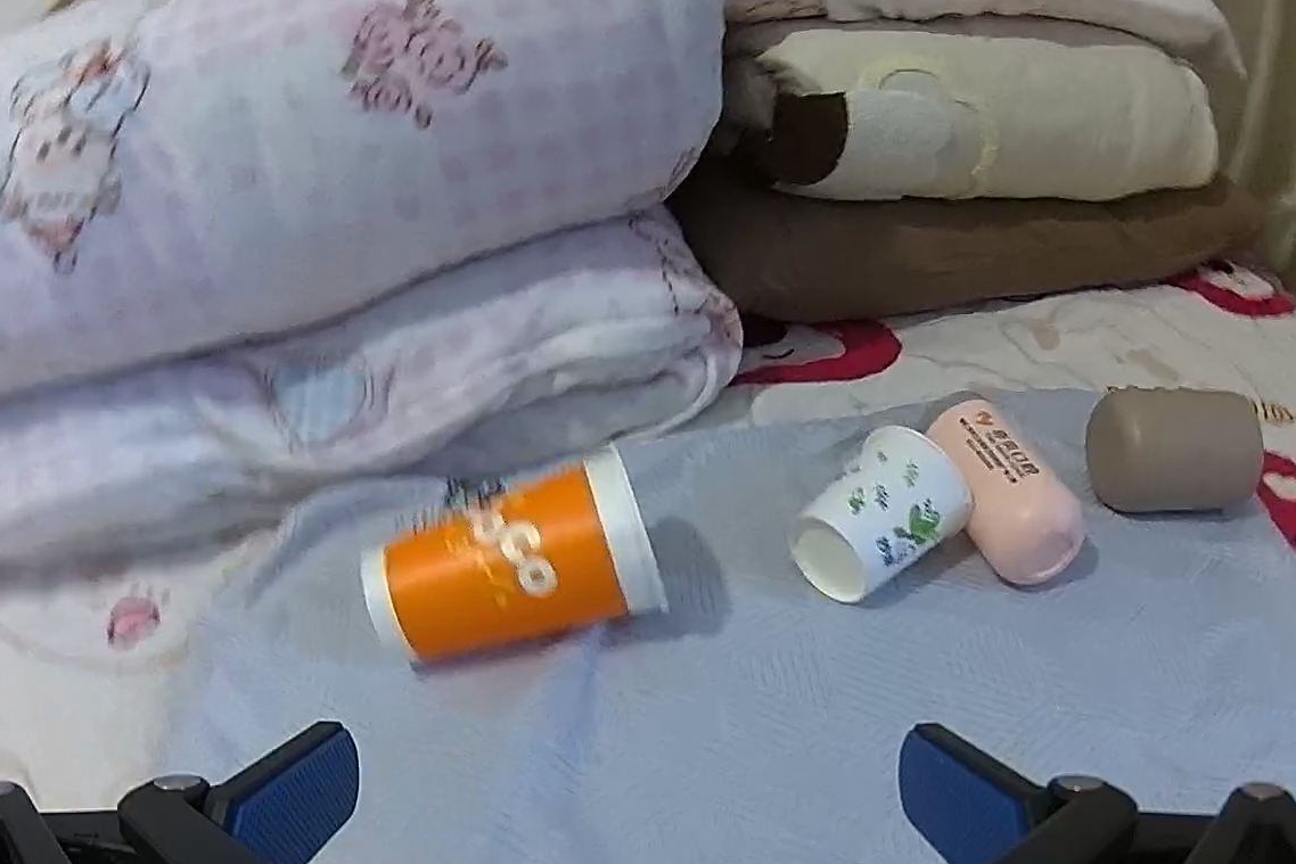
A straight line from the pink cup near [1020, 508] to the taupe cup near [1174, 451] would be 127 mm long.
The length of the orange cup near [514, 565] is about 136 mm.
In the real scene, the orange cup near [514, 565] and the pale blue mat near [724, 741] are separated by 124 mm, point to point.
